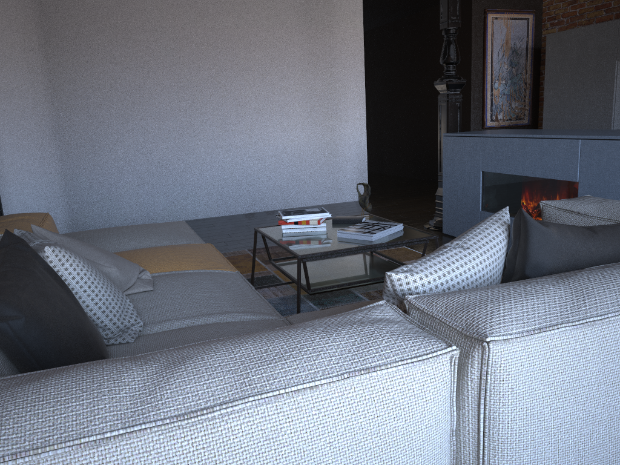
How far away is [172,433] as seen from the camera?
74cm

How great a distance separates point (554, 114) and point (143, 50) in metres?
4.57

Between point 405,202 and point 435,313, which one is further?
point 405,202

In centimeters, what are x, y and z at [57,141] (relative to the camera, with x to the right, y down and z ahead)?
(-248, -92, 526)

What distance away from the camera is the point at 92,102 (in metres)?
5.31

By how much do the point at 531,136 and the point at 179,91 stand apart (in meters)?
3.61

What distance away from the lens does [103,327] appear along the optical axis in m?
1.58

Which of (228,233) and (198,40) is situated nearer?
(228,233)

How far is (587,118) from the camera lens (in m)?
5.76

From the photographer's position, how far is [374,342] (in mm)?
896

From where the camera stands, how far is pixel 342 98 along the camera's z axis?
6.25 meters

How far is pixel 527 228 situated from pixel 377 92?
8220 millimetres

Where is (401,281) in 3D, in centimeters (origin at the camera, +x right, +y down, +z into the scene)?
(20, 10, 117)

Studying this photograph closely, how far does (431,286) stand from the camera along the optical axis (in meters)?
1.18

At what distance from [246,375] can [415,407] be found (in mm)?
276

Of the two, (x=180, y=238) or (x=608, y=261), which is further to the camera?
(x=180, y=238)

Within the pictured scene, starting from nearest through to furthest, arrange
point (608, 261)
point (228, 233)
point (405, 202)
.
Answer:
point (608, 261), point (228, 233), point (405, 202)

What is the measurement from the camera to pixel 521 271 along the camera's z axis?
4.37ft

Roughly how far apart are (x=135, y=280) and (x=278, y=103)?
170 inches

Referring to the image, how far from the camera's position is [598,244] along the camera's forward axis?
137 cm

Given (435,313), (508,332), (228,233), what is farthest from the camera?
(228,233)

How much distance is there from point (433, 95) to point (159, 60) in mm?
3945

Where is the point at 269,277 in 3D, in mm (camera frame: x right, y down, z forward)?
(-266, 271, 3552)
